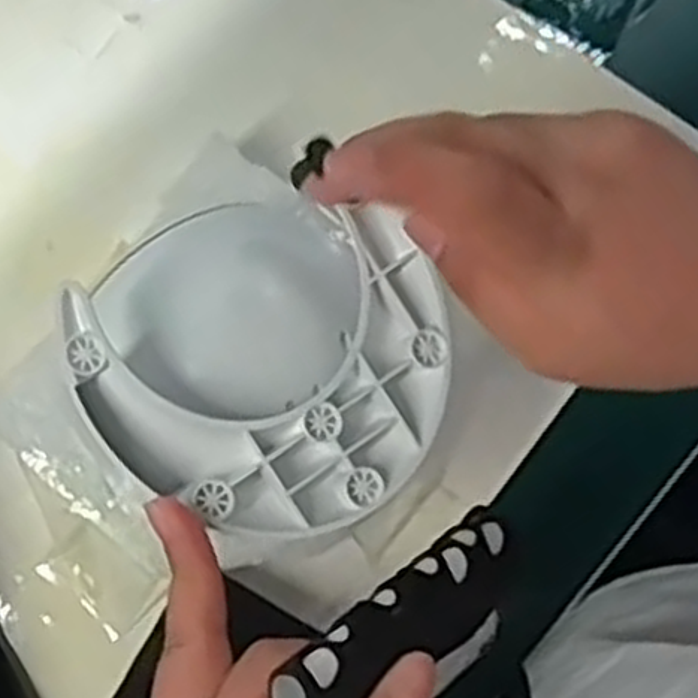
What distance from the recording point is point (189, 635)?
290mm

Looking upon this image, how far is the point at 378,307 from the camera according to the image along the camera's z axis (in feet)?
1.139

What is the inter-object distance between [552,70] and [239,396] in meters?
0.236

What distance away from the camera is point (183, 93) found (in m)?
0.480

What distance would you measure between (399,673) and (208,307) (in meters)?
0.127

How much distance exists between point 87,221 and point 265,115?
0.303 feet

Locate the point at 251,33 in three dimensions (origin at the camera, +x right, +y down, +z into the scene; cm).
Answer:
(-4.4, -14.1, 49.0)

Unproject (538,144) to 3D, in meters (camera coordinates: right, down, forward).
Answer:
(0.048, -0.053, 0.294)

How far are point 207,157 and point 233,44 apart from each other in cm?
7.8

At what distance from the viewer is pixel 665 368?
1.023 ft

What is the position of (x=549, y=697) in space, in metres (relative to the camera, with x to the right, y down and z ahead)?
(0.059, 0.105, 0.342)

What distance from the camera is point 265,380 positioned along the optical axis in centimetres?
34.6

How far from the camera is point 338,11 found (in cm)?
49.8

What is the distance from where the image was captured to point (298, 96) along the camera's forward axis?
0.488 meters

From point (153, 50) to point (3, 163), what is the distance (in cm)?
8.4

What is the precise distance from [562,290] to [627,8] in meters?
0.259

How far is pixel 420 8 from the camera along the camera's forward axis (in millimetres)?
501

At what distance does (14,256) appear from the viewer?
453 millimetres
